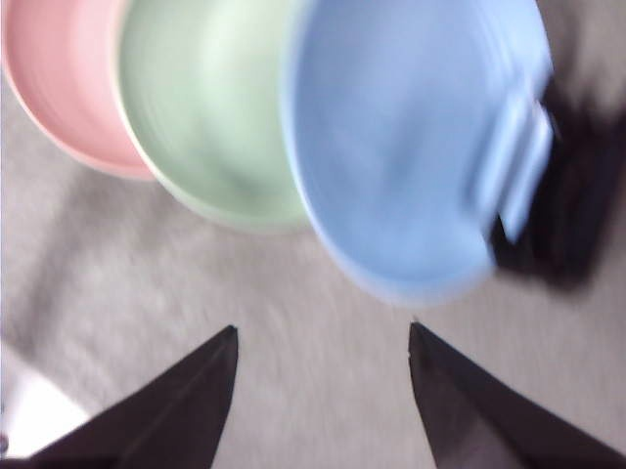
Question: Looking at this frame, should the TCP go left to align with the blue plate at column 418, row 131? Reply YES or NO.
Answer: NO

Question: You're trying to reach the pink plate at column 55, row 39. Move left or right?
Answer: left

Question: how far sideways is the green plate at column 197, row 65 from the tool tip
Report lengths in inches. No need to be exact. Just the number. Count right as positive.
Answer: -4

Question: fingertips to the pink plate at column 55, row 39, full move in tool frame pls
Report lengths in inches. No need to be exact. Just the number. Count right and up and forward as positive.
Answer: [-9, 4, 12]

